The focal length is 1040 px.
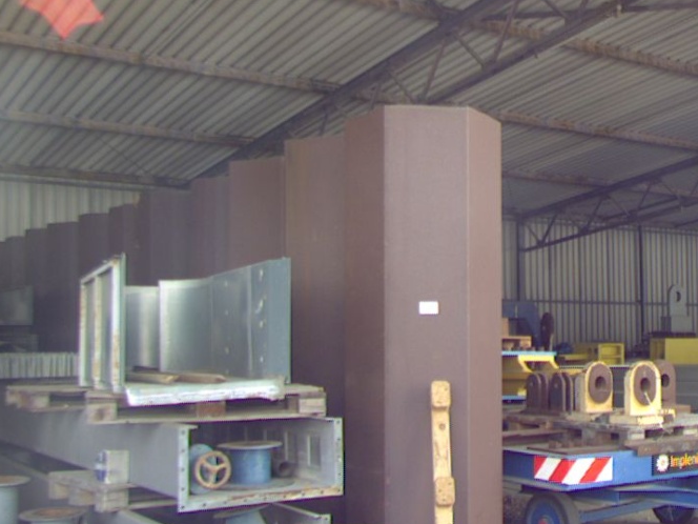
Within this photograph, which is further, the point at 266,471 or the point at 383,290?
the point at 383,290

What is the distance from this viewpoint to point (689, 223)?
83.4 ft

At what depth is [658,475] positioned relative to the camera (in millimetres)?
6483

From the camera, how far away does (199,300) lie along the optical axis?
23.0ft

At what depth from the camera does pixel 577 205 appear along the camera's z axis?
2301 centimetres

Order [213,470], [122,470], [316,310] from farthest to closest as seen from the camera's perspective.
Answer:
[316,310], [122,470], [213,470]

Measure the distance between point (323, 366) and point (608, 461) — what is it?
1.94 metres

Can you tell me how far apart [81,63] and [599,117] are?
770 centimetres

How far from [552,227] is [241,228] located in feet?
54.1

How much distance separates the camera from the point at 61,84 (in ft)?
46.8

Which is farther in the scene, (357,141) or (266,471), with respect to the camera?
(357,141)

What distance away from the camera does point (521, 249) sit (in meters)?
22.7

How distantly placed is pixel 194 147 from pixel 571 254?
9.84 metres

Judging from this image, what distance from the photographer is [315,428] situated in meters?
5.76

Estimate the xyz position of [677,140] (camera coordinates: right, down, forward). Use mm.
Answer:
(5654, -2030, 17469)

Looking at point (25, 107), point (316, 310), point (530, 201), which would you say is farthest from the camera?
point (530, 201)

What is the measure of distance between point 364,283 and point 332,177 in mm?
977

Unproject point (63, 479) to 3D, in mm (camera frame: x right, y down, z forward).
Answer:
(-1607, 1207, 6314)

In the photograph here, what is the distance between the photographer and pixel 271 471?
5.91m

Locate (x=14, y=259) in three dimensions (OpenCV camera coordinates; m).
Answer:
(-4.08, -0.01, 13.90)

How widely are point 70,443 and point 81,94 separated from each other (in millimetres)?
8511

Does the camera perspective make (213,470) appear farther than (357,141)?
No

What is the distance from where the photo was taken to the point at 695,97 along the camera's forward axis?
1552 centimetres
